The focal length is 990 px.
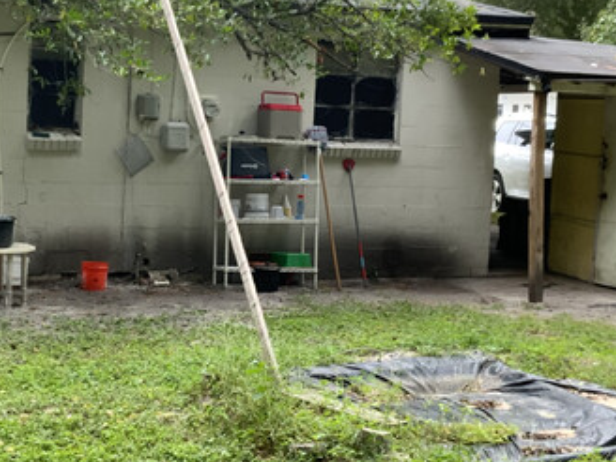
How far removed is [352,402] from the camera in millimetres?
5019

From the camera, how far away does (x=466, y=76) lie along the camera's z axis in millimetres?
10553

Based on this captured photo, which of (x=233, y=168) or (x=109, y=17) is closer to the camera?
(x=109, y=17)

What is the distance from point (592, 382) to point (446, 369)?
856mm

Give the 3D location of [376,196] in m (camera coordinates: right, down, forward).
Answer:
(0.71, -0.37, 10.37)

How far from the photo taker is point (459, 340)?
711 cm

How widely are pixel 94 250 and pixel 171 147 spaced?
4.08 feet

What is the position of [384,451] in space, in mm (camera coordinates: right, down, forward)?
(323, 951, 4319)

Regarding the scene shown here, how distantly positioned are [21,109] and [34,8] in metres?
1.16

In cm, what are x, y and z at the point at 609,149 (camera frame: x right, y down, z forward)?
(319, -87, 1066)

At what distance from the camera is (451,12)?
8853 millimetres

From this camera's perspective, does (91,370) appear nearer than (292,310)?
Yes

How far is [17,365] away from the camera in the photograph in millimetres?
5951

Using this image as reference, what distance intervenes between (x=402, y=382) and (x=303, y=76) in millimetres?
5021

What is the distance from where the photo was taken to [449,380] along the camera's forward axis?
5.78 metres

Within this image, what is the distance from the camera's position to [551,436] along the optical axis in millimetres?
4814

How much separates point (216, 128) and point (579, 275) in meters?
4.44

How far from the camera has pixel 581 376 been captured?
6112 mm

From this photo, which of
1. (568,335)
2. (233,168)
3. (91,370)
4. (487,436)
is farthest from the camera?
(233,168)

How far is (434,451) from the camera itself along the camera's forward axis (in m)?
4.38

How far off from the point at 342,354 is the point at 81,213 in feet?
12.7

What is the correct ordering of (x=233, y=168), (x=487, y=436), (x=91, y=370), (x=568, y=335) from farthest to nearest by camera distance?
(x=233, y=168)
(x=568, y=335)
(x=91, y=370)
(x=487, y=436)

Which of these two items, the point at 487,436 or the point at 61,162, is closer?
the point at 487,436
